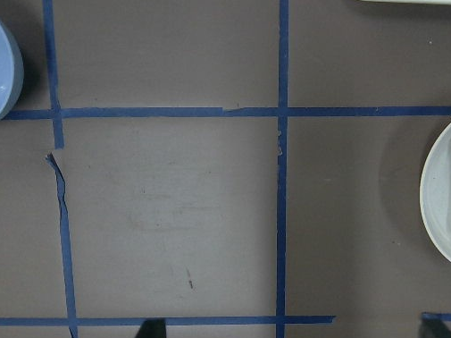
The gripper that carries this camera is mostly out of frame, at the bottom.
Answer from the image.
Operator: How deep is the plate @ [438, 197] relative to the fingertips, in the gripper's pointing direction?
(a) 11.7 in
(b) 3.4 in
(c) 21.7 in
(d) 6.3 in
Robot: a
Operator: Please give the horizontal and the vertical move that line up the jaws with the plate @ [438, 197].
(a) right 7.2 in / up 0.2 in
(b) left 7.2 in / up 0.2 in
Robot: a
